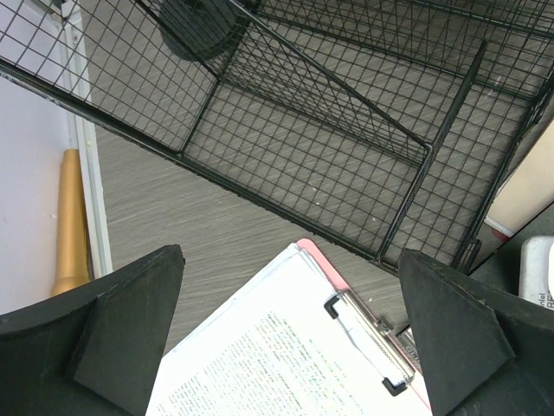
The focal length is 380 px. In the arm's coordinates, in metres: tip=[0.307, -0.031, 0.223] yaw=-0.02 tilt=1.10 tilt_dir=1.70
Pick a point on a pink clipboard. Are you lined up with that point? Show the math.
Pink clipboard: pixel (305, 243)
Spot straight below the gripper: (354, 272)
Error right in the image ≈ -0.047 m
Error up in the image ≈ 0.028 m
Image right, in the arm's axes = (cos(yaw), sin(yaw)) = (cos(-0.02), sin(-0.02)) = (1.000, -0.020)
Image up, in the arm's axes = (-sin(yaw), cos(yaw)) = (0.020, 1.000)
Move = error right × image right + error up × image up = -0.047 × (1.000, -0.020) + 0.028 × (0.020, 1.000) = (-0.046, 0.029) m
New position = tip + move = (0.307, -0.031) + (-0.046, 0.029) = (0.261, -0.002) m
Distance to move = √((-0.046)² + 0.029²) = 0.054 m
Lined up (within 0.02 m)? 0.054 ≥ 0.02, so no
